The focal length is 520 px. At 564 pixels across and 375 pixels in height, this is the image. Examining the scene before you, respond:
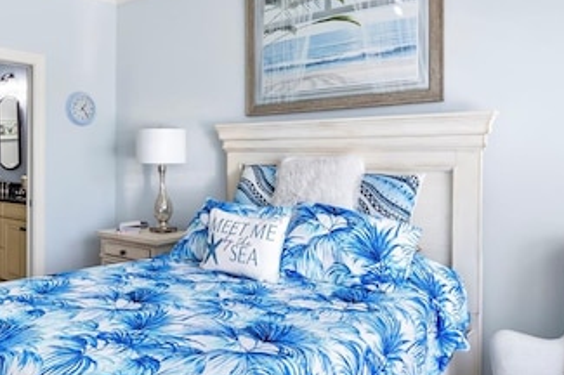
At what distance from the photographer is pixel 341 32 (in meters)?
3.02

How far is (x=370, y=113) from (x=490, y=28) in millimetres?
714

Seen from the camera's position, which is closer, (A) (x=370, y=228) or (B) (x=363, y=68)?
(A) (x=370, y=228)

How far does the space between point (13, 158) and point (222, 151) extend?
3457mm

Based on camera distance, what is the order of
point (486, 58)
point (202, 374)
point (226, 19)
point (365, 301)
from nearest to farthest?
point (202, 374)
point (365, 301)
point (486, 58)
point (226, 19)

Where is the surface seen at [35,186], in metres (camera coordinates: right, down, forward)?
(-1.91, -0.01, 3.78)

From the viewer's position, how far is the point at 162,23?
3933mm

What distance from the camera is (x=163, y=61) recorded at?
3.95 m

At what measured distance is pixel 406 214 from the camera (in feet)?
8.69

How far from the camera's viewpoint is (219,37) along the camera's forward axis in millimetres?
3626

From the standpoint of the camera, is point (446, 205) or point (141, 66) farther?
point (141, 66)

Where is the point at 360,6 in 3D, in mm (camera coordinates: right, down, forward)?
(422, -1021, 2942)

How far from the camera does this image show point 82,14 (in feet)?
13.2

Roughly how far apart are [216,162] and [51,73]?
1.50m

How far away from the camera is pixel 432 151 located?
8.87 ft

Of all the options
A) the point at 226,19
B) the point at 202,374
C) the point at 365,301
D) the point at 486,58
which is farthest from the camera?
the point at 226,19

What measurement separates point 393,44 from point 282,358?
6.52 feet

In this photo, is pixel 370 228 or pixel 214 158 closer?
pixel 370 228

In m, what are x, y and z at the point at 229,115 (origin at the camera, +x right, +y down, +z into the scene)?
(-0.38, -0.51, 3.61)

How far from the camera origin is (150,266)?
2.51 metres

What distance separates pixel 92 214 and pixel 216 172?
1249mm

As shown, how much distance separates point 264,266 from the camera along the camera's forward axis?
2.31 metres

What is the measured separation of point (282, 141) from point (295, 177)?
1.29 ft
